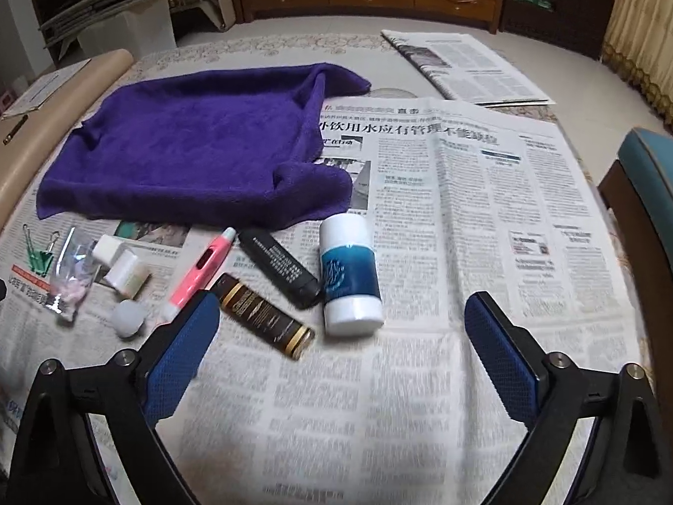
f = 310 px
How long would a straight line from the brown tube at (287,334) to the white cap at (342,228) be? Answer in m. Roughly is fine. roughly 0.08m
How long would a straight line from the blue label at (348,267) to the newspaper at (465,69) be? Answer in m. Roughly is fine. roughly 0.39m
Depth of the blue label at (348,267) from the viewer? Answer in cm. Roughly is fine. It's 18cm away.
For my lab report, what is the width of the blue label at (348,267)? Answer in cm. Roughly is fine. About 3cm.
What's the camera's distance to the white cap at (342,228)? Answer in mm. Roughly 202mm.
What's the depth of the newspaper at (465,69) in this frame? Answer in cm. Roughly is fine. It's about 42cm away.
